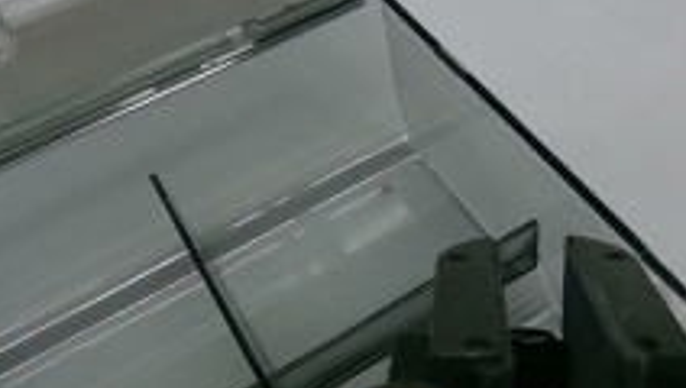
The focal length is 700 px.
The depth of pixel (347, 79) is 190 mm.
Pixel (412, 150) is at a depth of 191 mm.
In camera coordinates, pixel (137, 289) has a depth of 179 mm.
